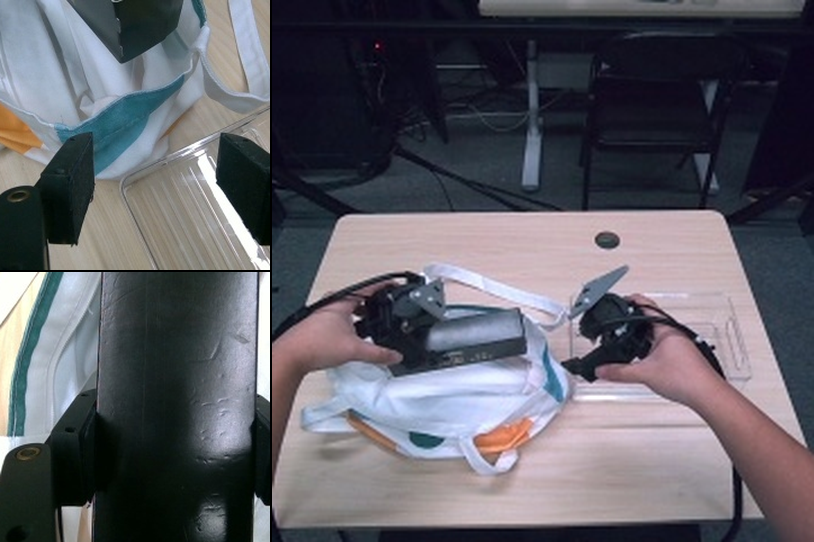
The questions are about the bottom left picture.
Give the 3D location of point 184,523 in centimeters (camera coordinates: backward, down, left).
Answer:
(-8.2, 3.7, -1.6)

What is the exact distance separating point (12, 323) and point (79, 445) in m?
0.222

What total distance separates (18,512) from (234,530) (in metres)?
0.064

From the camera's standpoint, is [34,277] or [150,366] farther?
[34,277]

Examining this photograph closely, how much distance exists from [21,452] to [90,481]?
0.023 metres

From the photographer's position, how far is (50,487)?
6.1 centimetres

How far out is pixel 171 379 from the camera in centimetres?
8.4

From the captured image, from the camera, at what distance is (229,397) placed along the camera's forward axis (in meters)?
0.082

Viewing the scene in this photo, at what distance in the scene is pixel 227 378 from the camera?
0.082 metres

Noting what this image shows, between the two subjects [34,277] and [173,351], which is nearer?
[173,351]

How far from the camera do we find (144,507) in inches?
3.29

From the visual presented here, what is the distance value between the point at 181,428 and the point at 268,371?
0.436 ft

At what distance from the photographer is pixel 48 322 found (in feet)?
0.527

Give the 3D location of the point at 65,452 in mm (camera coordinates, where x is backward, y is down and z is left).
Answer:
(-76, 13, 20)

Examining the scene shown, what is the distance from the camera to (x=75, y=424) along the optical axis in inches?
3.14

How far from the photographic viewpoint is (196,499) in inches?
3.22

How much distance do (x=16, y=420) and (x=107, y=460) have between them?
3.80 inches

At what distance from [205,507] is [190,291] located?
70 millimetres

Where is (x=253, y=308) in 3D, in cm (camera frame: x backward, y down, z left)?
(-8.3, -3.2, -3.9)

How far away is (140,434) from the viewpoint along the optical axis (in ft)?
0.278
